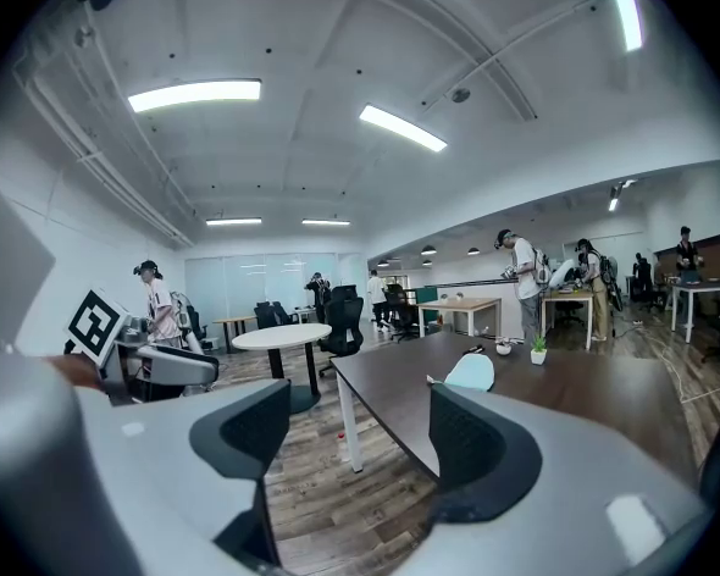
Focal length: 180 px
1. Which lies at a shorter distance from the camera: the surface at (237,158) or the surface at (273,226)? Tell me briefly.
The surface at (237,158) is nearer.
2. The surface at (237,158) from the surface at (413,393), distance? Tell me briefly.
Close to 4.1 m.
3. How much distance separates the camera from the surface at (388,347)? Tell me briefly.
Roughly 1.0 m from the viewpoint.
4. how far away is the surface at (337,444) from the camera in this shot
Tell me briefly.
1.1 m, roughly.
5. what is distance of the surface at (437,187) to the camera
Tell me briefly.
3.3 m.
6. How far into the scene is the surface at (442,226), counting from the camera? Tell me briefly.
It's 3.4 m away.
